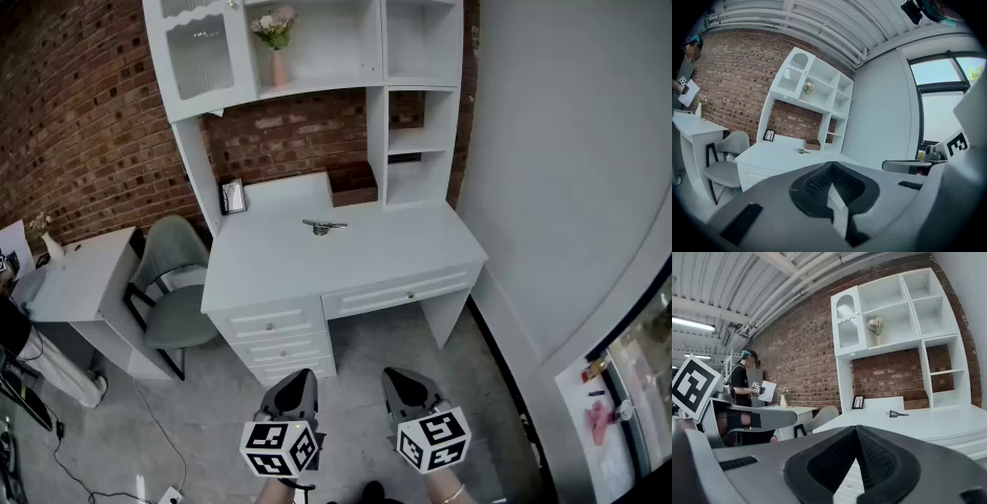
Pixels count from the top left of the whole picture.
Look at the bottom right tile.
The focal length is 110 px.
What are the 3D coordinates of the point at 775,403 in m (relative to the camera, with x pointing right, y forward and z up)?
(-1.113, 2.263, -0.504)

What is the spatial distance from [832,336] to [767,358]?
178.4 centimetres

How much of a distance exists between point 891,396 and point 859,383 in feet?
1.236

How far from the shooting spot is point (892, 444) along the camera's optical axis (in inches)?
2.47

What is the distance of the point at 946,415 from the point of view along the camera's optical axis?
40.5 cm

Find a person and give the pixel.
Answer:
(743, 378)

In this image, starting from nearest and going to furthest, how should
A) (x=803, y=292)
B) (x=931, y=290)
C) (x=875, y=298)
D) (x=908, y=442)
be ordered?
1. (x=908, y=442)
2. (x=931, y=290)
3. (x=875, y=298)
4. (x=803, y=292)

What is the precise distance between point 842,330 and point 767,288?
6.768 ft

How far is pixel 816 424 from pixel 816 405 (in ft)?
1.037

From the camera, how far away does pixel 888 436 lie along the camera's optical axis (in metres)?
0.076

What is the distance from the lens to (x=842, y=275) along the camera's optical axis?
1323 mm

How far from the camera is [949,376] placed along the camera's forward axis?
0.637 meters

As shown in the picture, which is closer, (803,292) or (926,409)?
(926,409)

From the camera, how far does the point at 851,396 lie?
44.14 inches

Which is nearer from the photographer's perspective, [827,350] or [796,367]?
[827,350]

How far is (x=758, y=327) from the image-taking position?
2738 mm

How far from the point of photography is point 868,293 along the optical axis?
904 mm

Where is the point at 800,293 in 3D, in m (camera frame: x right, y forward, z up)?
(-0.582, 1.729, 1.471)
